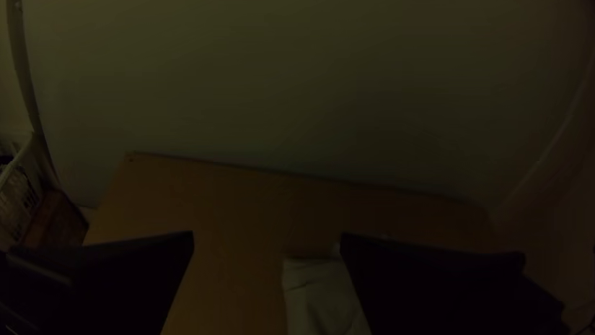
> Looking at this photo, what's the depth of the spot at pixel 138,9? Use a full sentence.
By my estimate, the spot at pixel 138,9 is 12.4 in from the camera.
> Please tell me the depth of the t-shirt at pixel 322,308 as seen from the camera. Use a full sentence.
The picture puts the t-shirt at pixel 322,308 at a depth of 15.5 in.
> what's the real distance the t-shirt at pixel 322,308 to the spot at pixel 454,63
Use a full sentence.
From the t-shirt at pixel 322,308 to the spot at pixel 454,63 it is 21.8 in.
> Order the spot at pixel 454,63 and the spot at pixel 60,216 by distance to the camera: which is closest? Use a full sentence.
Of the spot at pixel 454,63 and the spot at pixel 60,216, the shallower in depth is the spot at pixel 454,63.
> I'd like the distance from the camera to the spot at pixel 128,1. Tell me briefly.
The depth of the spot at pixel 128,1 is 11.7 in.
